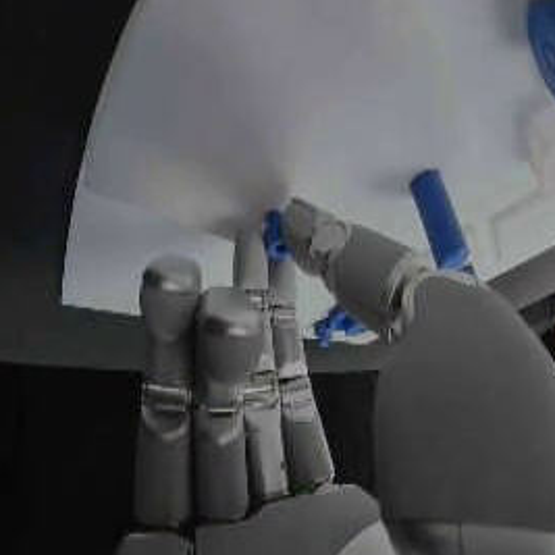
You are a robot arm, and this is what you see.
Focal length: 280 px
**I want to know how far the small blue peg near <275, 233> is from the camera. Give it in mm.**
126

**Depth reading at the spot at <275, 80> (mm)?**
85

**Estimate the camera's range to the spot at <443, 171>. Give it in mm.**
132

